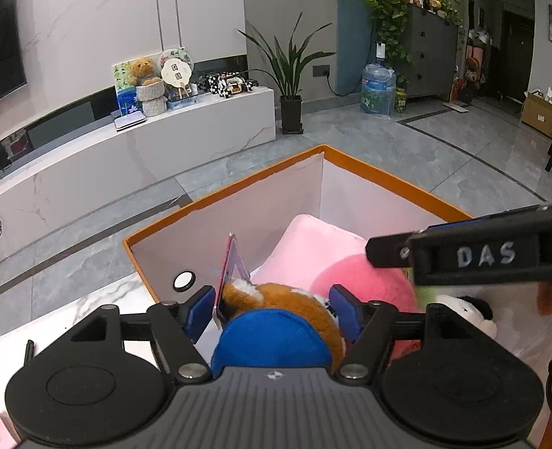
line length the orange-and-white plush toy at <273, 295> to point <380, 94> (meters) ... 2.02
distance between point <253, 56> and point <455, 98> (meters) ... 2.68
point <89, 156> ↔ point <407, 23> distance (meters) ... 2.31
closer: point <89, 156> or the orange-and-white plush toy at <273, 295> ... orange-and-white plush toy at <273, 295>
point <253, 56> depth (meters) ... 1.41
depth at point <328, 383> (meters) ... 0.06
